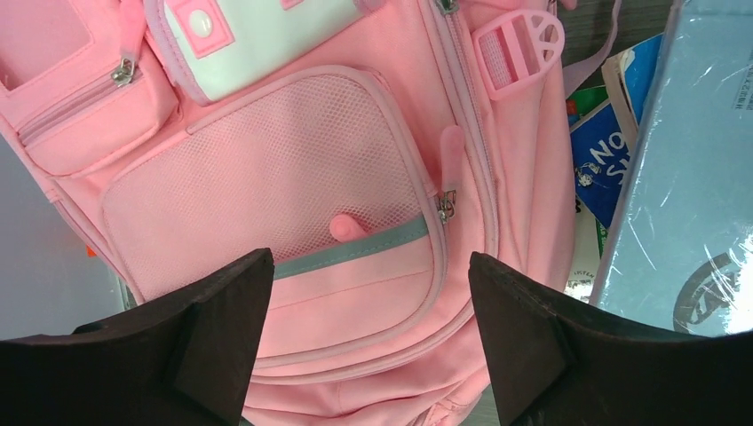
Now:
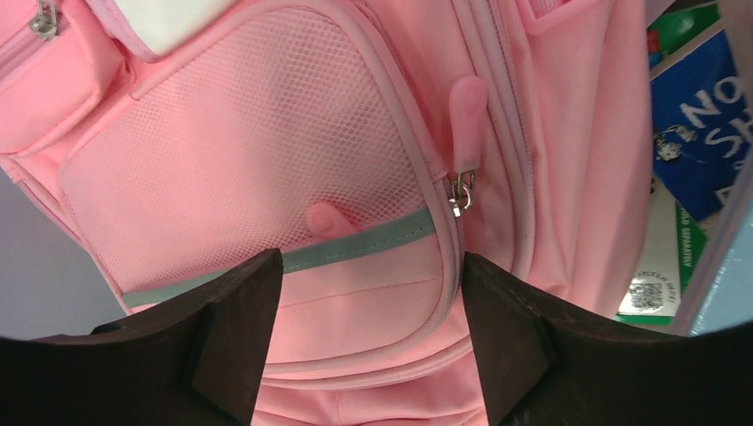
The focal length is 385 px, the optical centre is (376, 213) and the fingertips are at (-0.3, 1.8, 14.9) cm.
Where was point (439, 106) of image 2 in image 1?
[431, 146]
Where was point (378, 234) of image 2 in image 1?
[386, 237]
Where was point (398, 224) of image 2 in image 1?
[400, 230]
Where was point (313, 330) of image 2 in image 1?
[326, 320]
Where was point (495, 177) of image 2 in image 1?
[470, 195]
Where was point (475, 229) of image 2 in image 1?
[456, 233]
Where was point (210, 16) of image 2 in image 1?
[260, 75]
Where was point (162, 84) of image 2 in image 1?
[215, 123]
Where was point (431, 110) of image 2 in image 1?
[425, 149]
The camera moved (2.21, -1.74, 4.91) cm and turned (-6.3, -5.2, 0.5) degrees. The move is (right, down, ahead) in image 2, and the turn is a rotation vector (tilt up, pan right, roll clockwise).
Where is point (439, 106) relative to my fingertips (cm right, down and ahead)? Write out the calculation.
Match in image 1: (431, 146)
Lens distortion: small
Without the rotation = (431, 146) rotated by (6.3, 5.2, -0.5) degrees = (468, 99)
Parallax in x = 468 − 439 = 29 px
Pixels from centre = 468 − 376 = 92 px
Depth = (focal length × move right − pixels from centre × move ahead) ÷ parallax = (385 × 2.21 − 92 × 4.91) ÷ 29 = (850.85 − 451.72) ÷ 29 = 399.13 ÷ 29 = 13.8 cm
Right of the camera = (x − centre x) × depth ÷ focal length = (439 − 376) × 13.8 ÷ 385 = 2.3 cm
Down from the camera = (y − centre y) × depth ÷ focal length = (106 − 213) × 13.8 ÷ 385 = -3.8 cm
From the fingertips = (right, down, depth) − fingertips = (2.3, -3.8, 13.8) − (-0.3, 1.8, 14.9) = (2.6, -5.6, -1.1) cm
Between the fingers? no
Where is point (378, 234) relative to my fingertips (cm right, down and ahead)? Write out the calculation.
Match in image 1: (386, 237)
Lens distortion: small
Without the rotation = (386, 237) rotated by (6.3, 5.2, -0.5) degrees = (421, 194)
Parallax in x = 421 − 378 = 43 px
Pixels from centre = 421 − 376 = 45 px
Depth = (focal length × move right − pixels from centre × move ahead) ÷ parallax = (385 × 2.21 − 45 × 4.91) ÷ 43 = (850.85 − 220.95) ÷ 43 = 629.9 ÷ 43 = 14.6 cm
Right of the camera = (x − centre x) × depth ÷ focal length = (378 − 376) × 14.6 ÷ 385 = 0.1 cm
Down from the camera = (y − centre y) × depth ÷ focal length = (234 − 213) × 14.6 ÷ 385 = 0.8 cm
From the fingertips = (right, down, depth) − fingertips = (0.1, 0.8, 14.6) − (-0.3, 1.8, 14.9) = (0.4, -1.0, -0.3) cm
Between the fingers? maybe
